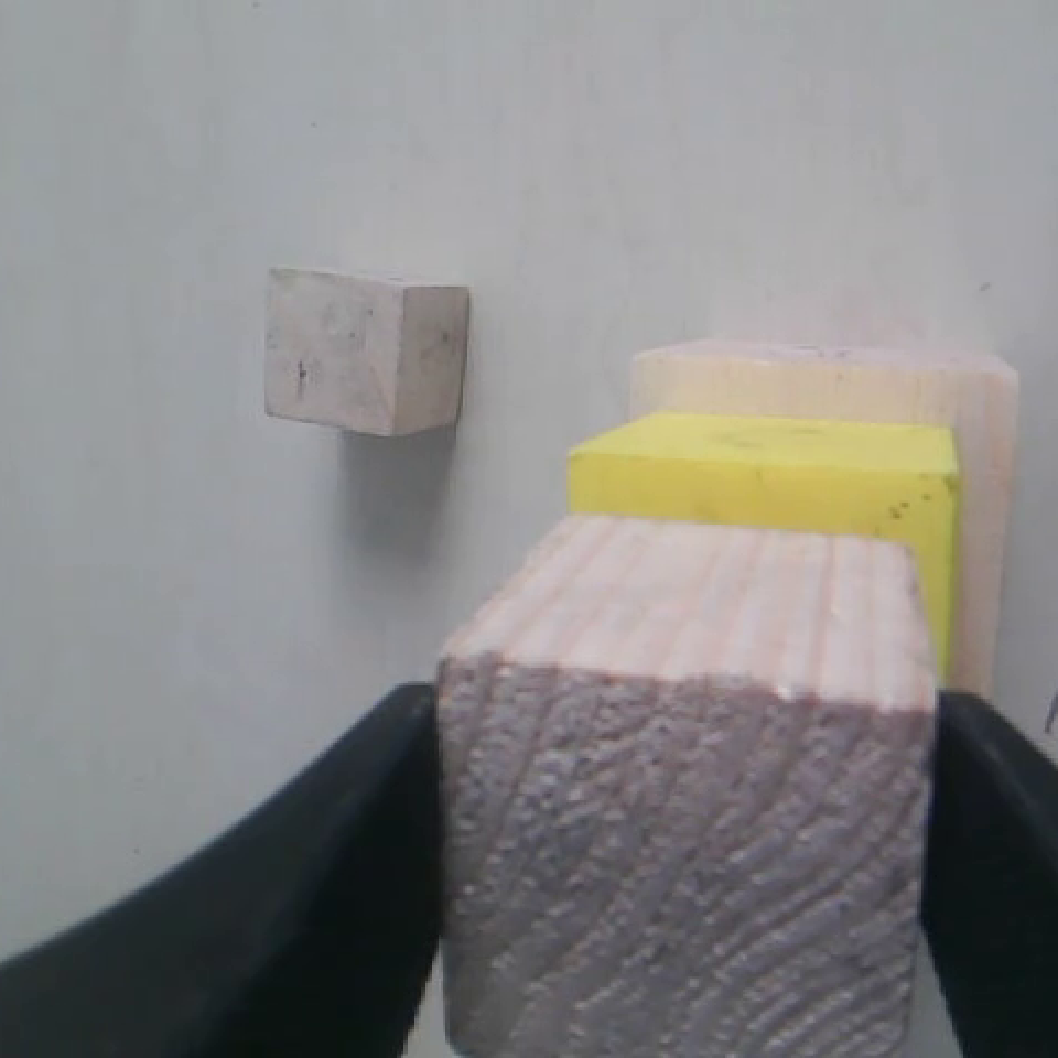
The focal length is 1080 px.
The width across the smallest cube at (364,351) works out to 5.4 cm.
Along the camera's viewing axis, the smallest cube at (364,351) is 28.2 cm out.
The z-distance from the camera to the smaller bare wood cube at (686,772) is 9.9 cm.
